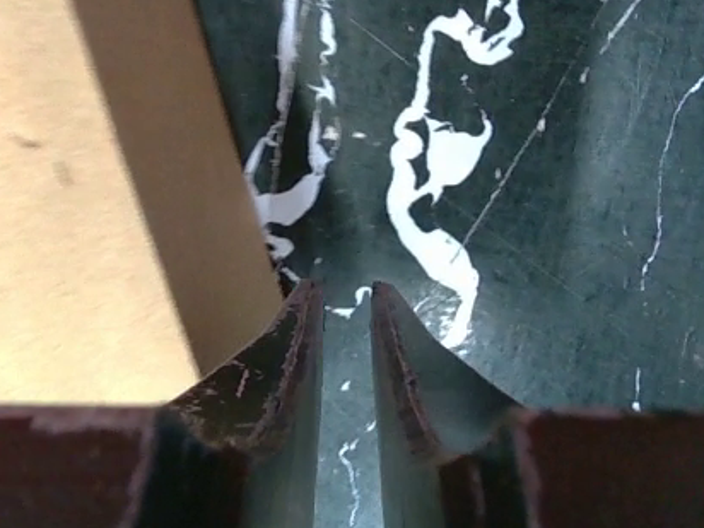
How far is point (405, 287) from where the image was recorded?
0.178m

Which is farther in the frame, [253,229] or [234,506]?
[253,229]

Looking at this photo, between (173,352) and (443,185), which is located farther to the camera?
(443,185)

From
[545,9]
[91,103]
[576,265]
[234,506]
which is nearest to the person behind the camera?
[234,506]

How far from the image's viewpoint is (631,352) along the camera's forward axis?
17.5 cm

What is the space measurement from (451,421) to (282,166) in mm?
107

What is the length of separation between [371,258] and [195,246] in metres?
0.051

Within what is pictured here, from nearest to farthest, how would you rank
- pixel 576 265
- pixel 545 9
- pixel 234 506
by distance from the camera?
pixel 234 506 → pixel 545 9 → pixel 576 265

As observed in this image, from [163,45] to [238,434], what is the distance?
10.0 cm

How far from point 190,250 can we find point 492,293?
79mm

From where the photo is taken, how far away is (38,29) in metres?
0.114

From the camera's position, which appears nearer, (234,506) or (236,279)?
(234,506)

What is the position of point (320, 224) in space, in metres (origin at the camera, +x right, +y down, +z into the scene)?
(-0.008, -0.010, 0.175)

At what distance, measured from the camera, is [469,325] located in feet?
0.587

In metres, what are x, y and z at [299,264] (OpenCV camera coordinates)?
(-0.014, 0.000, 0.180)

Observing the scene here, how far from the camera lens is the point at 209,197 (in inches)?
6.03

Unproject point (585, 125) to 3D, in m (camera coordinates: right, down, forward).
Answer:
(0.055, -0.033, 0.155)

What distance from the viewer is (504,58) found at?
153mm

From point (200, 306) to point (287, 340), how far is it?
4.0 cm

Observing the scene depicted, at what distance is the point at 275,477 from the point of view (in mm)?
62

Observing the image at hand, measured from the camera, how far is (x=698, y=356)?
172 mm

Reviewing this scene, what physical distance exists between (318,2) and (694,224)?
105mm

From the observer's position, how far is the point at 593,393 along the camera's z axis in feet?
0.593
